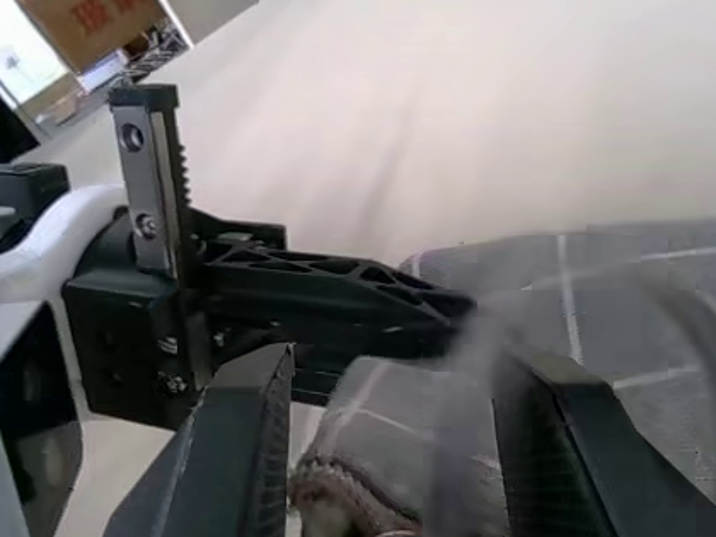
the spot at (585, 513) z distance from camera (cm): 6.3
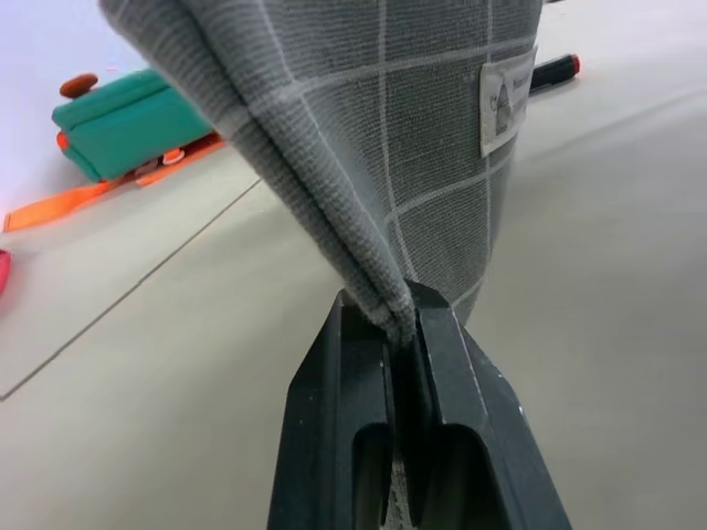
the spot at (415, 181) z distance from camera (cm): 10.6
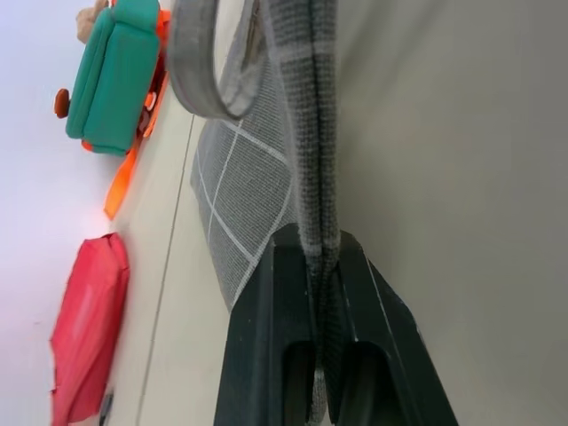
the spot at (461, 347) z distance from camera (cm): 7.2
